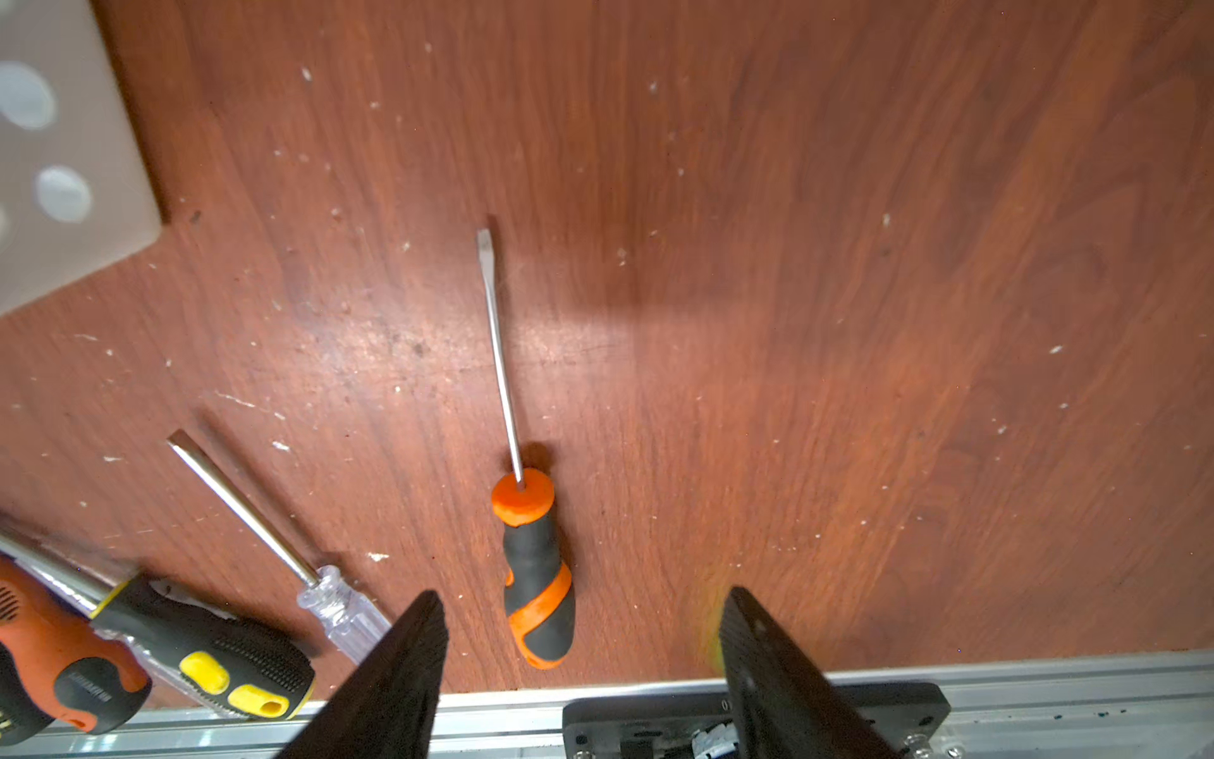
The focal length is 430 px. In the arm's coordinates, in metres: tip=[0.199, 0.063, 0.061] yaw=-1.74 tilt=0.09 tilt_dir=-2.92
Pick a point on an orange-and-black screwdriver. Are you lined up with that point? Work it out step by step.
Orange-and-black screwdriver: at (82, 675)
Where the gripper would land: (575, 448)
Offset right in the image ≈ -0.196 m
Offset up in the image ≈ -0.092 m
Image right, in the arm's axes = (cos(yaw), sin(yaw)) = (cos(-1.74), sin(-1.74)) = (-0.168, -0.986)
Image up, in the arm's axes = (-sin(yaw), cos(yaw)) = (0.986, -0.168)
Move = offset right · image right + offset up · image up = -0.196 · (-0.168, -0.986) + (-0.092) · (0.986, -0.168) = (-0.058, 0.209) m
New position = tip + move = (0.199, 0.063) + (-0.058, 0.209) = (0.141, 0.272) m
Distance to move = √((-0.058)² + 0.209²) = 0.217 m
Lined up (within 0.02 m)? 0.217 ≥ 0.02, so no
